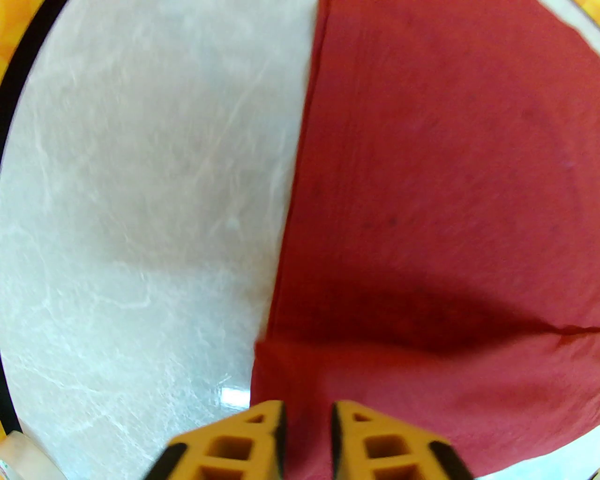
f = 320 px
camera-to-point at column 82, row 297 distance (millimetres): 135
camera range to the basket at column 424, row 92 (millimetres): not in view
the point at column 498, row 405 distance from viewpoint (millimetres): 150
